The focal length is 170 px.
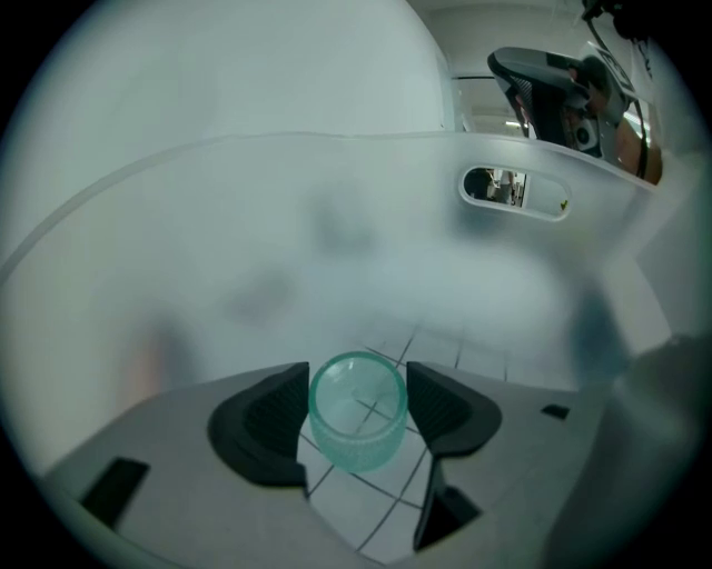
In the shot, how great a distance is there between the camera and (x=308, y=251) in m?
0.458

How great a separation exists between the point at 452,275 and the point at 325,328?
47.9 cm

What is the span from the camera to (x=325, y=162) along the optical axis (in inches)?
16.05

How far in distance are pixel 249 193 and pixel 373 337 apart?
0.624 m

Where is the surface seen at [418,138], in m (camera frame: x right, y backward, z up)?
(0.297, -0.612, 0.689)

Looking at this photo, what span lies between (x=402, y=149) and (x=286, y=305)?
0.779 m

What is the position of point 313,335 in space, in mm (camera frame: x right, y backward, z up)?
(-144, -545, -172)

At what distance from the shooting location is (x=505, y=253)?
45.4cm

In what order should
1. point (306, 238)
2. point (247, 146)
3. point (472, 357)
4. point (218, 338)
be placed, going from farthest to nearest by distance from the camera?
1. point (472, 357)
2. point (306, 238)
3. point (218, 338)
4. point (247, 146)

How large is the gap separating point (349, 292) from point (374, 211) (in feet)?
1.085

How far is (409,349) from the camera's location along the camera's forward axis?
609 mm

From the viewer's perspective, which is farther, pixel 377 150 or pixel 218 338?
pixel 377 150

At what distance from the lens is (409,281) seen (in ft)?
1.927

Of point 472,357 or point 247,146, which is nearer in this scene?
point 247,146

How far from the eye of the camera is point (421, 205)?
0.586 meters

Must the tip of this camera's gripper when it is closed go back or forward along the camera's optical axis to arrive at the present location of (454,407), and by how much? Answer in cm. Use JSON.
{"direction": "back", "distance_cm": 5.7}

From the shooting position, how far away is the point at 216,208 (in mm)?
254

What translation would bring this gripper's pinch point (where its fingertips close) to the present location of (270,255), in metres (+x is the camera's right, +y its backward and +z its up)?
(-0.212, -0.266, 0.124)

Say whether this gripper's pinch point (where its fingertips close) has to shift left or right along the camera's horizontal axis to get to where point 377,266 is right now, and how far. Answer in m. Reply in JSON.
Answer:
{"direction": "right", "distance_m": 0.073}

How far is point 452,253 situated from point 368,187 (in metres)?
0.383

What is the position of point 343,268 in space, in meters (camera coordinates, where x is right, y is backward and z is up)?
(-0.043, -0.578, 0.056)

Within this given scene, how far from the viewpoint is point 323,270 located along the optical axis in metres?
0.514

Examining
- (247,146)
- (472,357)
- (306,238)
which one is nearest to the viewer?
(247,146)

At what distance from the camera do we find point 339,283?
584 mm

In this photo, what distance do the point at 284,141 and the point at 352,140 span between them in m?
0.246

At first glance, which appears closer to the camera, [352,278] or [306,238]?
[306,238]

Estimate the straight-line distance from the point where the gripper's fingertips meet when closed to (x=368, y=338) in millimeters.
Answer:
585
